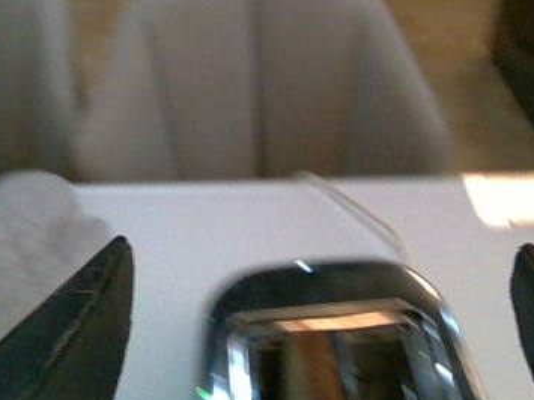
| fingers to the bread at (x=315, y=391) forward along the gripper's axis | 13.4 centimeters |
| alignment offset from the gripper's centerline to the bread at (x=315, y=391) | right 1.4 centimeters, down 21.9 centimeters |
